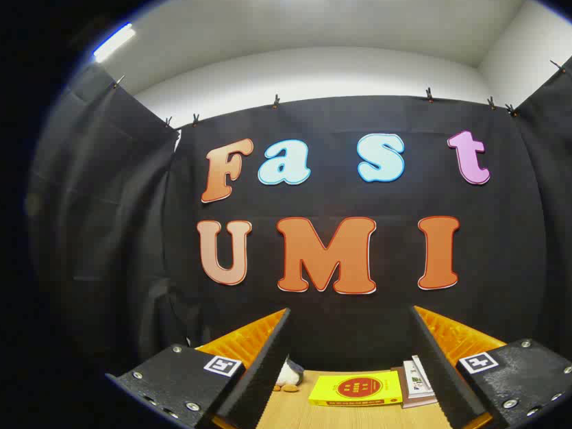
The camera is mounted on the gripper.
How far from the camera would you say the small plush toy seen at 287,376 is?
522 mm

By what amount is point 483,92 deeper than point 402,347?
290 mm

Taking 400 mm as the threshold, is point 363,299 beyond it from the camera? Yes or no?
yes

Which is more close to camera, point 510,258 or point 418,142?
point 510,258

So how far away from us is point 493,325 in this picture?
472 mm

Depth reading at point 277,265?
843 mm

